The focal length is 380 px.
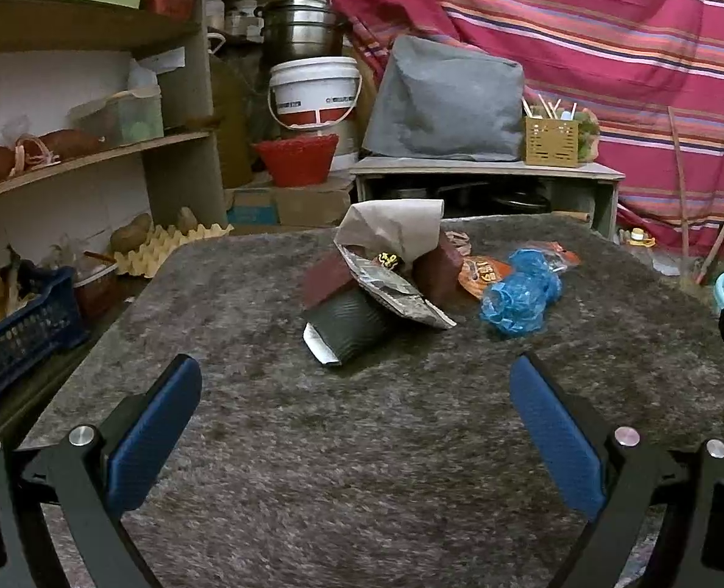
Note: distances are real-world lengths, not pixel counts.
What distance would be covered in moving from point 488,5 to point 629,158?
0.791 meters

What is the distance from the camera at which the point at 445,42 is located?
103.5 centimetres

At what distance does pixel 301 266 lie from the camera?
51.8 cm

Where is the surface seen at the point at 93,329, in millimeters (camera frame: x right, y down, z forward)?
(-481, 79, 554)

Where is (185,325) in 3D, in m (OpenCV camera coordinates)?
(-0.199, 0.039, 0.395)

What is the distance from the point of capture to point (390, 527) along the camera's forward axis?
0.185 metres

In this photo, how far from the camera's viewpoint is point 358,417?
0.268m

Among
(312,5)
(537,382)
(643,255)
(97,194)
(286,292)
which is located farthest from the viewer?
(643,255)

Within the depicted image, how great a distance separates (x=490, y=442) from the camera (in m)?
0.232

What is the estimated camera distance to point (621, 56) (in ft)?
3.084

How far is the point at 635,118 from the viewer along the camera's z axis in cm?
105.5

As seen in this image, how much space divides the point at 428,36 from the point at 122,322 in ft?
3.997

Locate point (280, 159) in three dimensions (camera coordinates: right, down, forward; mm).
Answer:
(-216, -349, 929)

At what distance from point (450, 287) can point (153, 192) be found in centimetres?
94.3

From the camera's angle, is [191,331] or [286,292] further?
[286,292]

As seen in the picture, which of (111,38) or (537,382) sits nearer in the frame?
(537,382)

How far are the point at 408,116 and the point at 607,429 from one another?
3.630 ft

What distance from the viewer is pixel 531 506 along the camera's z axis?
18.1 centimetres

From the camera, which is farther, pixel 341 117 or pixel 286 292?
pixel 341 117

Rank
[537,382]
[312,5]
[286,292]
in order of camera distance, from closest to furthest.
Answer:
[537,382]
[286,292]
[312,5]

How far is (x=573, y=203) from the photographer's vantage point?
961 mm

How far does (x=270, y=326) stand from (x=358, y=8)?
4.160 ft

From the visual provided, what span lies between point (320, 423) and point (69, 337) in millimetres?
513
